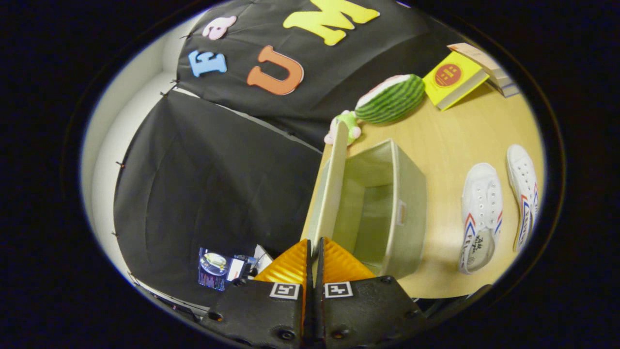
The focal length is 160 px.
[INFO] distance from camera to the spot at (318, 142) (cm): 124
[INFO] depth of the storage box @ (411, 203) (cm): 23
[INFO] the spot at (439, 189) distance from viewpoint (cm): 28
[INFO] dist the spot at (234, 154) to the storage box @ (411, 203) (cm): 113
[INFO] the spot at (408, 171) observed depth (cm): 25
[INFO] the spot at (234, 154) distance from viewpoint (cm): 104
[INFO] farther object (the spot at (270, 201) | the spot at (403, 186)): spot at (270, 201)
[INFO] sensor-to-spot at (284, 206) distance (cm): 116
